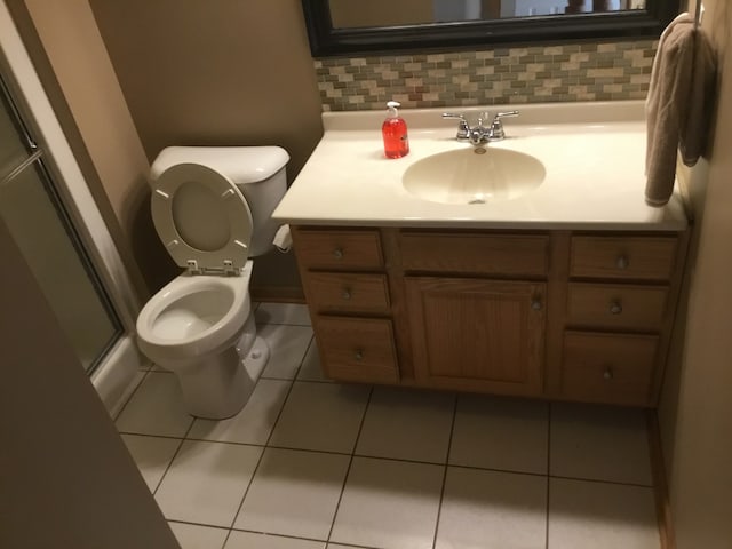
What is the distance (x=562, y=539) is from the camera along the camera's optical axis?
1.67 m

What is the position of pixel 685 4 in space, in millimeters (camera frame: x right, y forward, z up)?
(789, 1628, 668)

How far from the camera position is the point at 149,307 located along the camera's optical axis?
2.07 meters

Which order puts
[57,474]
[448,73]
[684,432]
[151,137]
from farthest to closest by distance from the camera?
[151,137]
[448,73]
[684,432]
[57,474]

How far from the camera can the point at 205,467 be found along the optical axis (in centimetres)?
201

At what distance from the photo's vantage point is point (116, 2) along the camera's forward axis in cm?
200

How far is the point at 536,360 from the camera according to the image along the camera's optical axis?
1.79 metres

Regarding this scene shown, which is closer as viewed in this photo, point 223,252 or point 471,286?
point 471,286

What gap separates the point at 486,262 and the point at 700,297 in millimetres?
484

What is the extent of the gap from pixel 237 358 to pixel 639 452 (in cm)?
125

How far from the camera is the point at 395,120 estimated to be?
1833 millimetres

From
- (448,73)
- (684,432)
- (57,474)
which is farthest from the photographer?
(448,73)

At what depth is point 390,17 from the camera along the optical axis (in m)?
1.85

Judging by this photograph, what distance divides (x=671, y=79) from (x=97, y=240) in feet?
5.71

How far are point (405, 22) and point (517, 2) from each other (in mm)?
307

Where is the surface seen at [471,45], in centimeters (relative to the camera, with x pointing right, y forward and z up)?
(29, 184, 64)

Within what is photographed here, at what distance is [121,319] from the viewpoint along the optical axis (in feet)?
7.66

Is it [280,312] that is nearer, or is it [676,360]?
[676,360]

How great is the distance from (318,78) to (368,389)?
100cm

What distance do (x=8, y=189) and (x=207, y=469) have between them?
1.00 m

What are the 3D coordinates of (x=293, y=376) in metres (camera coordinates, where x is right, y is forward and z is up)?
(-0.25, 2.27, -0.35)

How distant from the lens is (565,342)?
173 cm

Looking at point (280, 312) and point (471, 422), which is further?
point (280, 312)
